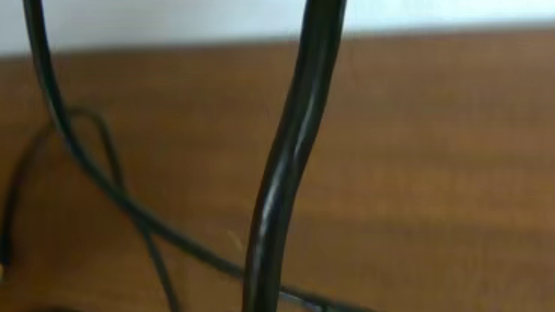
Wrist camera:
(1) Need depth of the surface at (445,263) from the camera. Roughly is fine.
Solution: About 11 inches
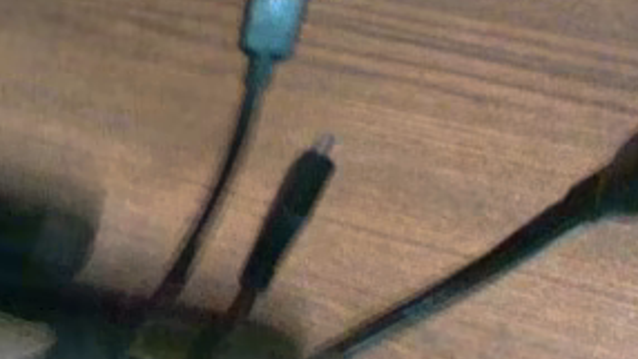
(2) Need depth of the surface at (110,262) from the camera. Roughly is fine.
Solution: About 13 inches
